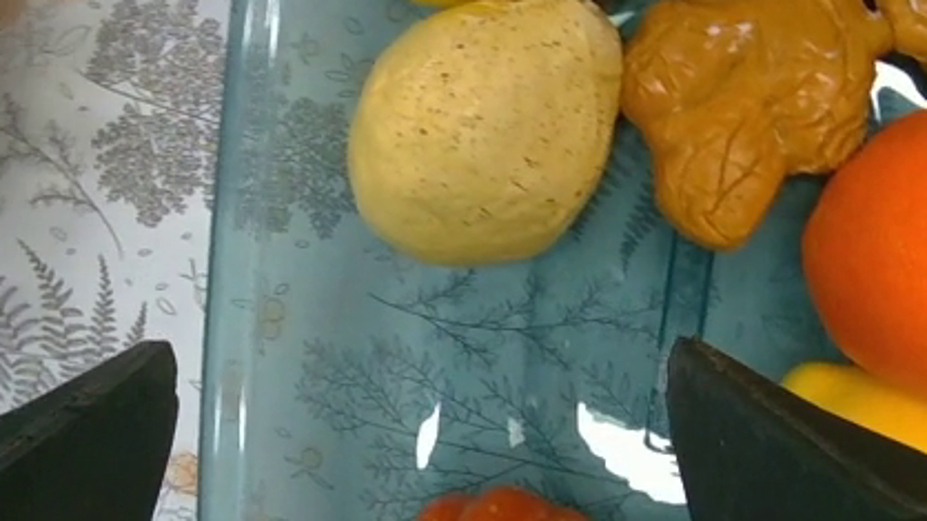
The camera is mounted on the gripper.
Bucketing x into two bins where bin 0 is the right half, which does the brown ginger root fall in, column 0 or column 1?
Column 0.

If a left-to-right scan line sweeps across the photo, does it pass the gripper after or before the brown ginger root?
Before.

